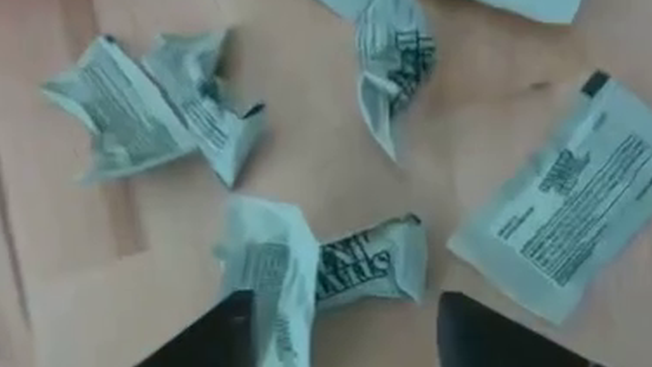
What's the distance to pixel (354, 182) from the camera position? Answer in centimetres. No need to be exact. 16
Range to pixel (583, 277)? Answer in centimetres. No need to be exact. 14
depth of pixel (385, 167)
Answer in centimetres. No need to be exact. 15
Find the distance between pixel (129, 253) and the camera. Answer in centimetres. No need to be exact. 16
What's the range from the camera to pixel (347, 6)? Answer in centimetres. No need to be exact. 16
